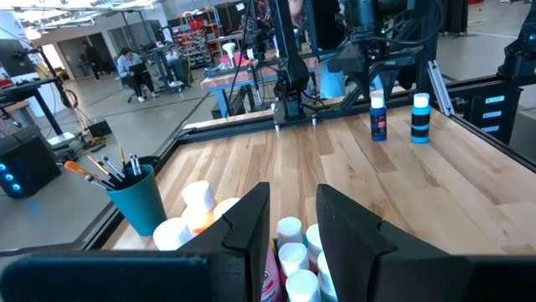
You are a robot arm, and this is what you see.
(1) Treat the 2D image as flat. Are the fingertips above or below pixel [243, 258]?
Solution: Above
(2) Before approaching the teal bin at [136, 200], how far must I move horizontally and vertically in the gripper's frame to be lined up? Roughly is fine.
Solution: Left 23 cm, then down 16 cm
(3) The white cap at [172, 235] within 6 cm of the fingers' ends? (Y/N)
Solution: N
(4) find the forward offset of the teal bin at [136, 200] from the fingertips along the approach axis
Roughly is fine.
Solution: Approximately 29 cm
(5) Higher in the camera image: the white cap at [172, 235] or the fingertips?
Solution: The fingertips
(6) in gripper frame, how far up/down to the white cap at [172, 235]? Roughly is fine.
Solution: Down 7 cm
